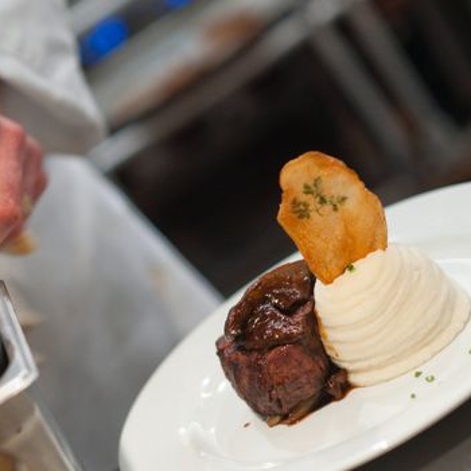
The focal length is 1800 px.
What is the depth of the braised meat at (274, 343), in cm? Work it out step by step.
Opposite edges: (255, 280), (302, 418)
Real span ≈ 6.9 cm
Span in pixels = √((302 - 255)² + (418 - 280)²) = 146 px
Depth = focal length · real span / span in pixels = 1800 · 6.9 / 146 = 85.1 cm
